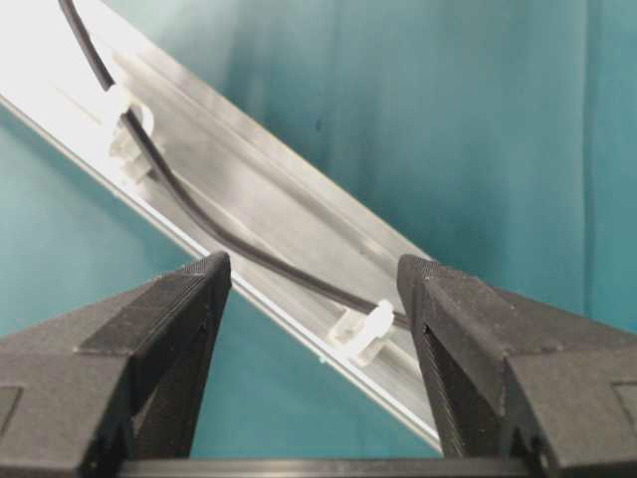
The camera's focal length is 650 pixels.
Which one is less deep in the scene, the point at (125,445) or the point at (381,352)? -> point at (125,445)
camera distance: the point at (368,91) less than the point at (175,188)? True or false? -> false
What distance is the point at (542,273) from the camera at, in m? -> 0.312
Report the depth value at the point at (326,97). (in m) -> 0.321
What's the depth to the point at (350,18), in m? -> 0.333
